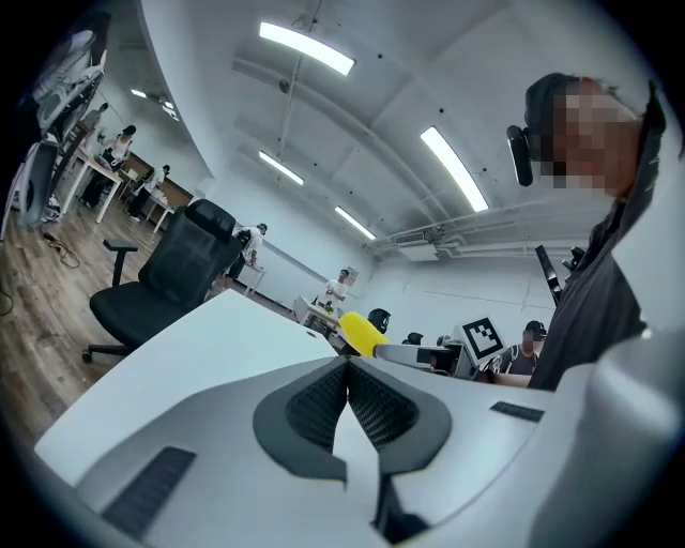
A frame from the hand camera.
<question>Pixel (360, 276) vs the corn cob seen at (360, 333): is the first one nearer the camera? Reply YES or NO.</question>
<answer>NO</answer>
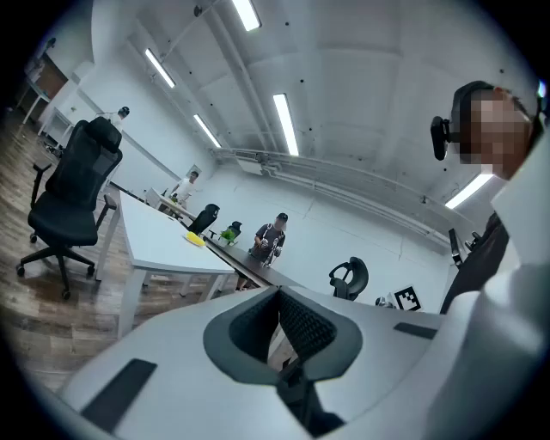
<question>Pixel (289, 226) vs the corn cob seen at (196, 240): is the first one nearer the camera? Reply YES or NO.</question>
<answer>NO</answer>
